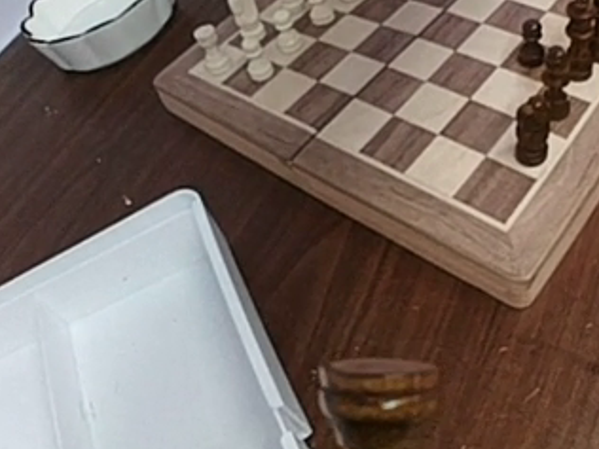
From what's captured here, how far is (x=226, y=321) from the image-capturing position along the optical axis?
12.63 inches

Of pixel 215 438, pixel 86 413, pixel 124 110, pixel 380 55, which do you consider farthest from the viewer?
pixel 124 110

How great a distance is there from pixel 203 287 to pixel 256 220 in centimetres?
4.9

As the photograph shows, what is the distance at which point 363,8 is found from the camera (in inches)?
16.03

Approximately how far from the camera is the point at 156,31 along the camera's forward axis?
0.495 metres

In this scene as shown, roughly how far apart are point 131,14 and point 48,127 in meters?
0.109

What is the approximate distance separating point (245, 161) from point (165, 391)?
150 millimetres

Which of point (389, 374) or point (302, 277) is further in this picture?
point (302, 277)

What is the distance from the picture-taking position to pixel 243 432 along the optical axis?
0.923 ft

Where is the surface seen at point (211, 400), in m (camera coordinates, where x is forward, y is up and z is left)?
(0.296, -0.084, 0.043)

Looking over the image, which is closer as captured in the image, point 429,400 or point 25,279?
point 429,400

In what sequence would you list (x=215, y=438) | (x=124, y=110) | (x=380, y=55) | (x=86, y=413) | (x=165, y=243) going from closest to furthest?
(x=215, y=438) < (x=86, y=413) < (x=165, y=243) < (x=380, y=55) < (x=124, y=110)

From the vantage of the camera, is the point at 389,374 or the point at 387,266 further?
the point at 387,266

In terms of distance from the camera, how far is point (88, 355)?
0.328 meters

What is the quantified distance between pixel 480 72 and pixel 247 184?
0.493ft

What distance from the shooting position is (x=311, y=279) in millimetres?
324

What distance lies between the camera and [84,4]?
0.548 meters

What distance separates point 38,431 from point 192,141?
205 mm

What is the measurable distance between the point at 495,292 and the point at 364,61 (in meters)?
0.165

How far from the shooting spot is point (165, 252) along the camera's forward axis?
335 millimetres

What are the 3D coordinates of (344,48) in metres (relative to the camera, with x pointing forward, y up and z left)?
(0.387, 0.110, -0.027)

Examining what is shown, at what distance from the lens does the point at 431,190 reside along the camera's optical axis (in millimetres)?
305

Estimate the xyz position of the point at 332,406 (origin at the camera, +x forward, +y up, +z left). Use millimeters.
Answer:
(85, -25, -4)
